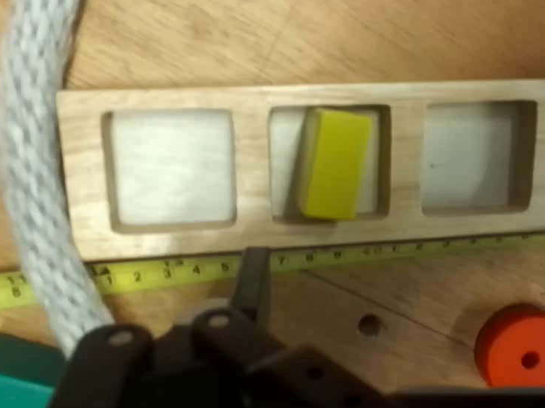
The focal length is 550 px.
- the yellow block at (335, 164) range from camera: 166 mm
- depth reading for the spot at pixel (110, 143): 170 mm
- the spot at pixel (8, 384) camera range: 173 mm
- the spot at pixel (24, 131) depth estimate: 164 mm
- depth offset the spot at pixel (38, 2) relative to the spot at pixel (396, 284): -39 mm
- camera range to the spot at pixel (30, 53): 160 mm
